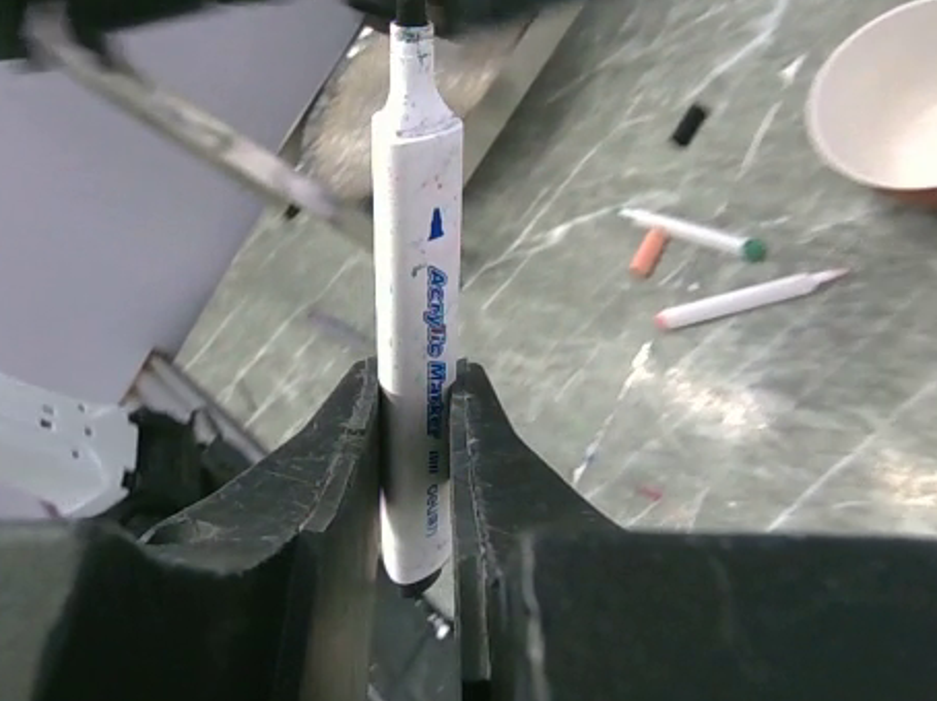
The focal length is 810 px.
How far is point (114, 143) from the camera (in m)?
0.793
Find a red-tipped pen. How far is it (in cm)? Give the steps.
Location: (746, 297)
Opposite edges: (657, 323), (845, 273)
Apparent size = sqrt((845 - 657)**2 + (323 - 273)**2) = 195 px
Real size ~ 10.9 cm
Depth = focal length * real size / apparent size = 810 * 10.9 / 195 = 45.3 cm
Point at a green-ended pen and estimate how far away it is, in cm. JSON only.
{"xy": [690, 229], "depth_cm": 51.6}
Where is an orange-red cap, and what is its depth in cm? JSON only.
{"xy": [649, 252], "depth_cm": 52.8}
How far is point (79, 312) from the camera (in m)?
0.820
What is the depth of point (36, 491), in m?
0.515
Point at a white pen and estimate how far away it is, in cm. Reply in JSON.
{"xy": [413, 266], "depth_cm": 11.8}
